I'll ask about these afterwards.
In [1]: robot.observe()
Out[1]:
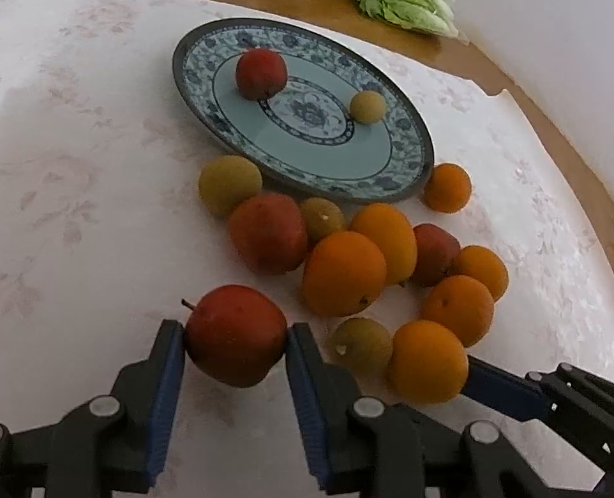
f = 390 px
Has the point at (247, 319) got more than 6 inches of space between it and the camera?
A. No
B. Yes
A
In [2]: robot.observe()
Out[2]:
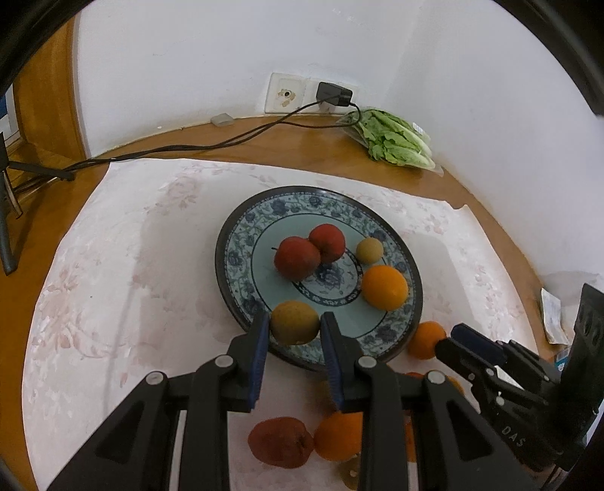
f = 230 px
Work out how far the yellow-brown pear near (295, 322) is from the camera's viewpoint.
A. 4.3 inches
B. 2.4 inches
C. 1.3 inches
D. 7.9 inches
A
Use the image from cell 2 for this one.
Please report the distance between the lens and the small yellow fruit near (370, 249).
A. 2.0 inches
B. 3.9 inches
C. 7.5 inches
C
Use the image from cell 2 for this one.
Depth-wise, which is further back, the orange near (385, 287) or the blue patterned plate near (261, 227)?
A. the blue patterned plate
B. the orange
A
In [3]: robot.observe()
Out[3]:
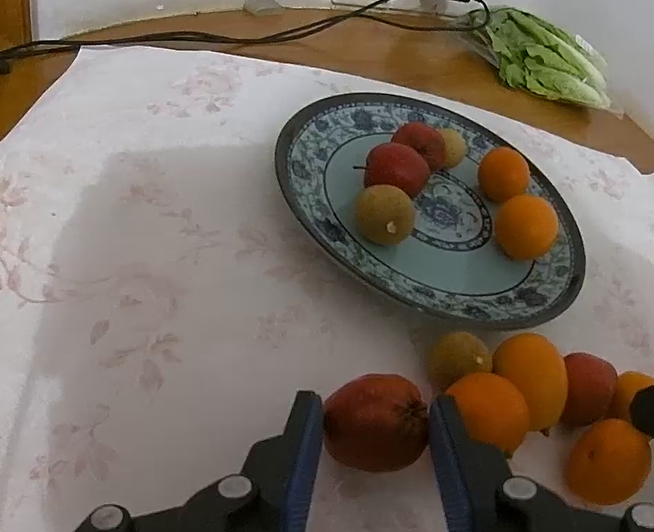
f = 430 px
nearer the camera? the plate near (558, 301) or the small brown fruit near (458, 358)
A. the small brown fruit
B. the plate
A
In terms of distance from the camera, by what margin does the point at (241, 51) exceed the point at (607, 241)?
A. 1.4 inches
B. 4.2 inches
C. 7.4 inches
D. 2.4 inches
D
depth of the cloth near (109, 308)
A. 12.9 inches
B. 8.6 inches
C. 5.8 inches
C
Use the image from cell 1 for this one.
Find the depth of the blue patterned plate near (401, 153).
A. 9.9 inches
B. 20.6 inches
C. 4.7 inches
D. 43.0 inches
A
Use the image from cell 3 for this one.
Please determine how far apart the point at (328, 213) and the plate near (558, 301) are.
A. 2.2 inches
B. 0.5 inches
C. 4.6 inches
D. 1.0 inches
C
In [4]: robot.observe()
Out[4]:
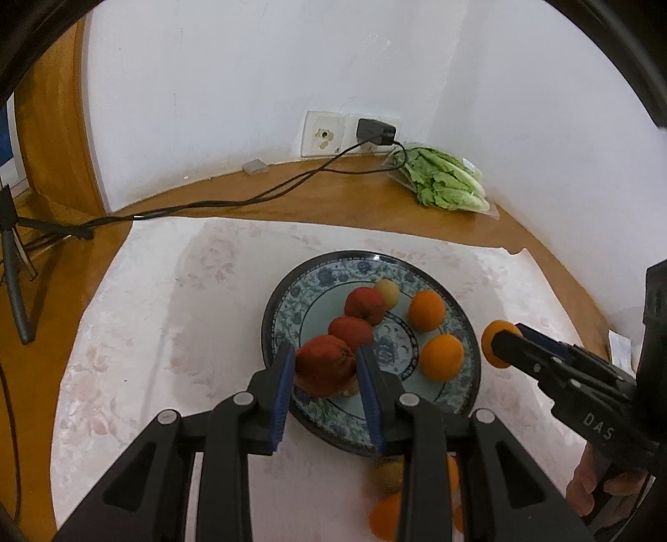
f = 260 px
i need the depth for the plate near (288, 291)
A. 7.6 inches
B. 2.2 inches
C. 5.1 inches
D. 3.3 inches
A
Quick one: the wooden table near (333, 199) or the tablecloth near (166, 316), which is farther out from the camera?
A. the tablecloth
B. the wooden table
B
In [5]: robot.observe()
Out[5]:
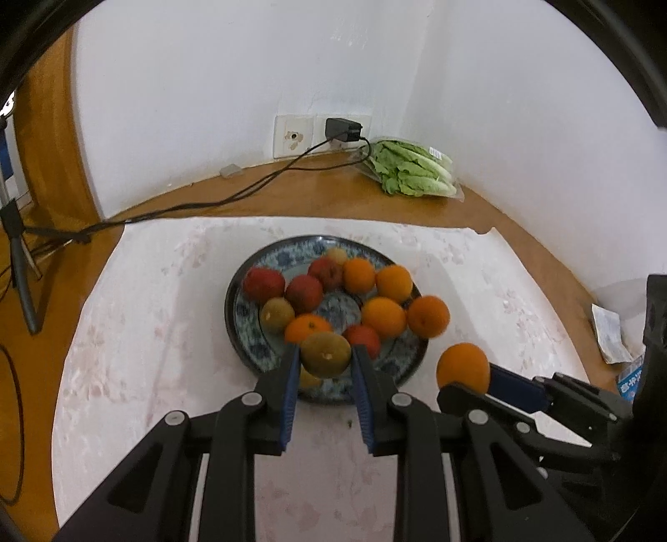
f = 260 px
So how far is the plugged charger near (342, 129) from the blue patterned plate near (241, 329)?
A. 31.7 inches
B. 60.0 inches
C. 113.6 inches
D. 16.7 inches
D
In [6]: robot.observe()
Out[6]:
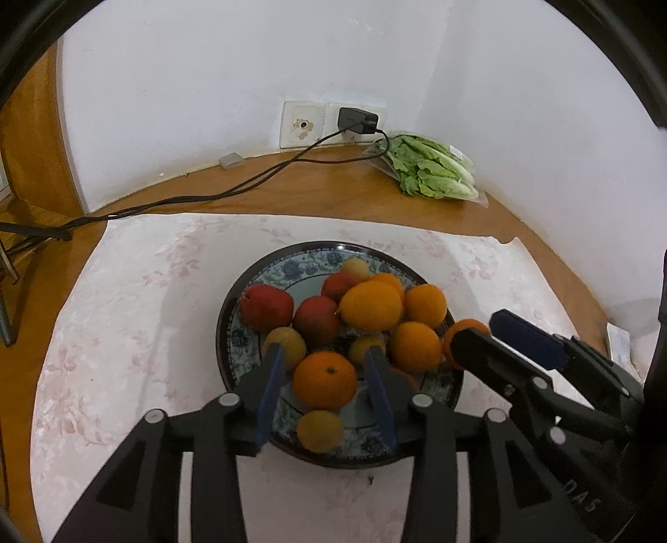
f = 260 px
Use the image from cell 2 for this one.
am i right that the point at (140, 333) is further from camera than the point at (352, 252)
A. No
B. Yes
A
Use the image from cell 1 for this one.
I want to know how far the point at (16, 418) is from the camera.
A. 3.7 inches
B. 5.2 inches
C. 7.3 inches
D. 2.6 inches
A
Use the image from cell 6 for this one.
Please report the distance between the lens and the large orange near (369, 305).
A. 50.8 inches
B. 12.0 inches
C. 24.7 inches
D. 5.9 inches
D
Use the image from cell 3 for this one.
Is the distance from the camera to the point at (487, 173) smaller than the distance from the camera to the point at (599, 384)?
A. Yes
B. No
B
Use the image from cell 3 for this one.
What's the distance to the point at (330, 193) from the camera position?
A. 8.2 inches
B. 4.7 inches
A
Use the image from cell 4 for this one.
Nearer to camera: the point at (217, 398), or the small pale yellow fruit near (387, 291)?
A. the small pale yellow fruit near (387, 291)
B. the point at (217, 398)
B
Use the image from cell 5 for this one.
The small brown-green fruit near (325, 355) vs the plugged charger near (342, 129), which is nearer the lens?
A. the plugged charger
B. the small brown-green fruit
B
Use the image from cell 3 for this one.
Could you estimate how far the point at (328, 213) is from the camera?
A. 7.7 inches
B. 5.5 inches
A
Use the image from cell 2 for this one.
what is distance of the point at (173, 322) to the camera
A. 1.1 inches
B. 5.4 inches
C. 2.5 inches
B
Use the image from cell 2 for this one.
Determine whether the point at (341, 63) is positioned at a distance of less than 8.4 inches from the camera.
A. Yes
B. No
B
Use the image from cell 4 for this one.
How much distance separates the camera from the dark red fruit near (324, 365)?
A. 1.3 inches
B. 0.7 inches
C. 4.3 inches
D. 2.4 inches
C
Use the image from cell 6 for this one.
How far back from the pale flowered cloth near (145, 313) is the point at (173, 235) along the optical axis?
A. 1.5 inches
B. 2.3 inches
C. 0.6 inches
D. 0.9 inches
B
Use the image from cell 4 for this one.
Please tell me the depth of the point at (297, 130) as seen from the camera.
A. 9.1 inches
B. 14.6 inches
B
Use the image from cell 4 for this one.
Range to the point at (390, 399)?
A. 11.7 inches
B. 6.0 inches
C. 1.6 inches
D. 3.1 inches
D
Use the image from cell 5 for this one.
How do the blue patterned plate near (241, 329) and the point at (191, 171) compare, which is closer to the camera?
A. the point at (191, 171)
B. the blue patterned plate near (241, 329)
B
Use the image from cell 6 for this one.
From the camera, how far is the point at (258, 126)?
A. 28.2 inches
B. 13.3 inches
B
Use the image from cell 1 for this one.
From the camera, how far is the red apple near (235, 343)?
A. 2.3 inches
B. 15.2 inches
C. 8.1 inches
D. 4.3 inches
D
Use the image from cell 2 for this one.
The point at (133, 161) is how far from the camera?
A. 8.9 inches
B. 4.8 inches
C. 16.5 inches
A
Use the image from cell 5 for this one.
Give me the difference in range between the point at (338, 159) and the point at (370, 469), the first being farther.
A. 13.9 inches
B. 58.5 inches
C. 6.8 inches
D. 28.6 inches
A
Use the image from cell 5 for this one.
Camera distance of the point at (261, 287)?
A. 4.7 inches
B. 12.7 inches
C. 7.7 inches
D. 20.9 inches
C
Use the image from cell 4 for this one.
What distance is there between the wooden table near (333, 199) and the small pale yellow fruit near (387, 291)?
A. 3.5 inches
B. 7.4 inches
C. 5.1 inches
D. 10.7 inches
B
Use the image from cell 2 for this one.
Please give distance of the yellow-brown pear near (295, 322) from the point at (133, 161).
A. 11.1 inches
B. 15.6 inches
A
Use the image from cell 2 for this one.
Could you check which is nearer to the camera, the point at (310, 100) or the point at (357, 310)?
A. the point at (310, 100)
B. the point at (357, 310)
B
